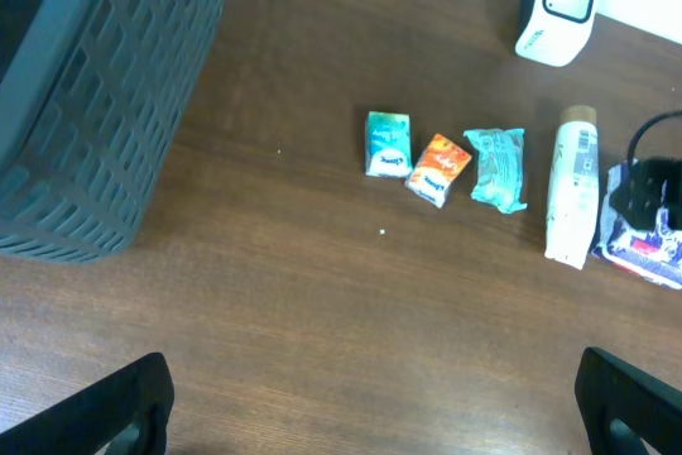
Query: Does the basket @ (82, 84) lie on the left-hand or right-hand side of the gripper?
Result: Left for the basket @ (82, 84).
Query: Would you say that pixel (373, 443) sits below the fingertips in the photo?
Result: Yes.
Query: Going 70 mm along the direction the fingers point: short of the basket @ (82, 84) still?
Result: yes
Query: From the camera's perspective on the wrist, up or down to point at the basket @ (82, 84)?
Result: In the picture, up.
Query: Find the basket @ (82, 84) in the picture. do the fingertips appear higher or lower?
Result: The fingertips are lower in the picture.
